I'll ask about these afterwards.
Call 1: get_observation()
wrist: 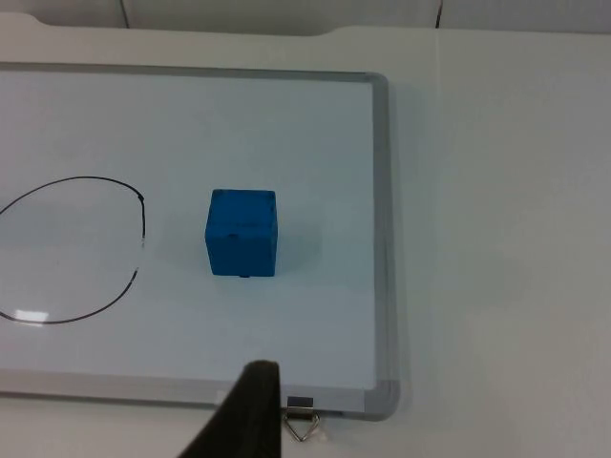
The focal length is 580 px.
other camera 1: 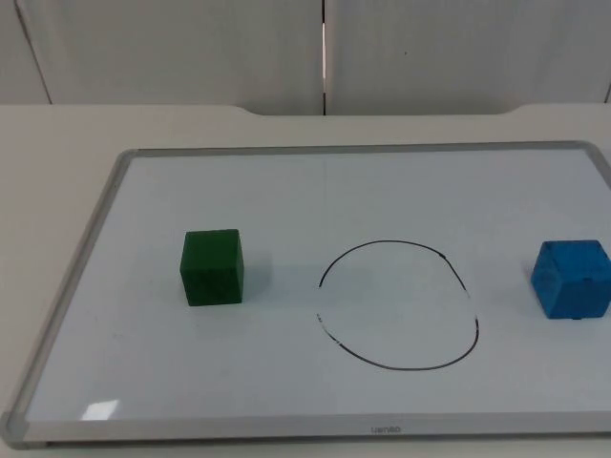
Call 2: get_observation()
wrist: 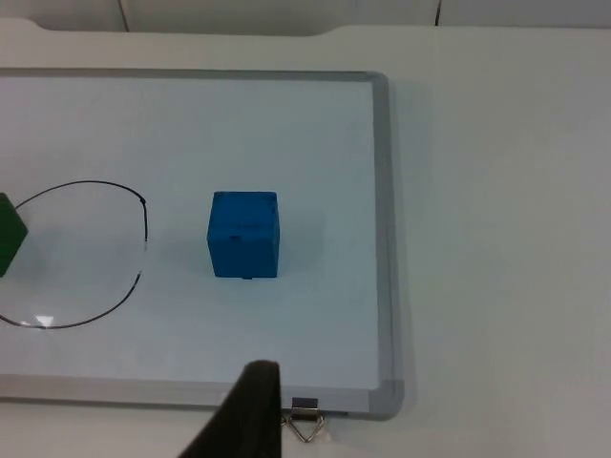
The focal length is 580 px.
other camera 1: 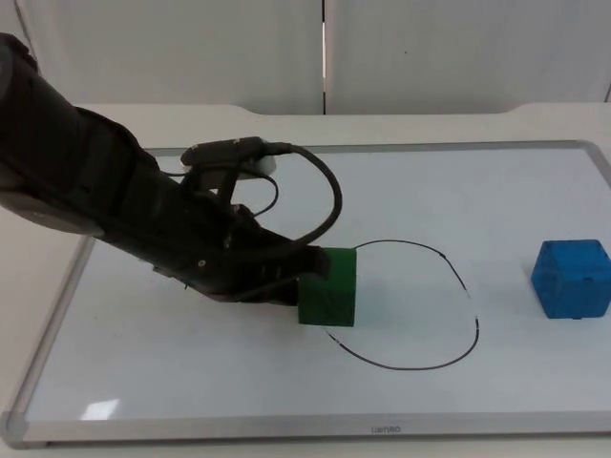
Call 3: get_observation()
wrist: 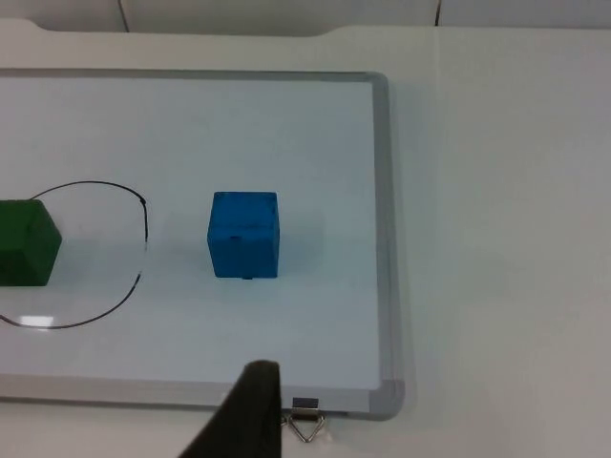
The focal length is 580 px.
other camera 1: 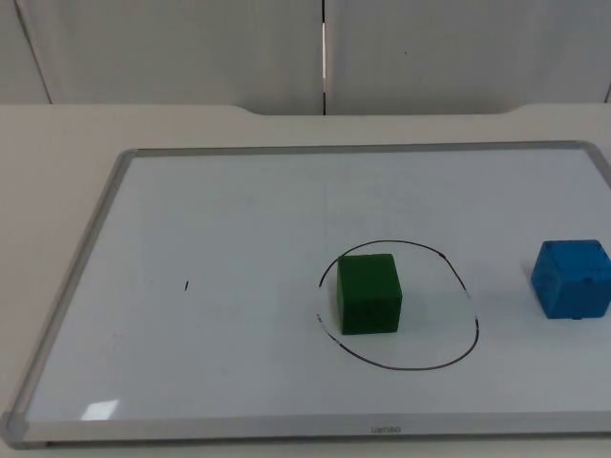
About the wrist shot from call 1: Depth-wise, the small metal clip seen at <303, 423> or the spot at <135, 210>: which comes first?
the small metal clip seen at <303, 423>
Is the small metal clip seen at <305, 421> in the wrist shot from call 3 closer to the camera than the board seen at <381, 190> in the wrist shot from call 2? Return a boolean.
true
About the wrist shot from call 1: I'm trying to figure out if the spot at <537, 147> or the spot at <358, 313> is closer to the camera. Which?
the spot at <358, 313>
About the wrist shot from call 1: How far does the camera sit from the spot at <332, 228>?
49.6 centimeters
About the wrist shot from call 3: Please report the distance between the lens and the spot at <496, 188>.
52.7 centimeters
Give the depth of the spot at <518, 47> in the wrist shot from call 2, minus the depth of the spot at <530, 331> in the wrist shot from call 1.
23.4 centimeters
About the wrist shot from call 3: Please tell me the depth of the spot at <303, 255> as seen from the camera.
47.8 centimeters
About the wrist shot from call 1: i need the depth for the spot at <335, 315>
43.9 centimeters
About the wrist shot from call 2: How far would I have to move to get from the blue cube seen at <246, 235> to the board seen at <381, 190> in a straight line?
15.7 centimeters
